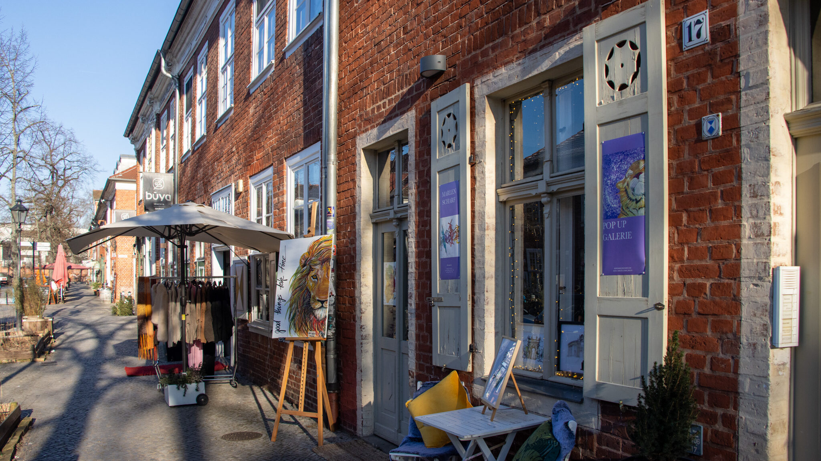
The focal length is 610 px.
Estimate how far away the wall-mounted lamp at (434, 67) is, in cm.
490.2
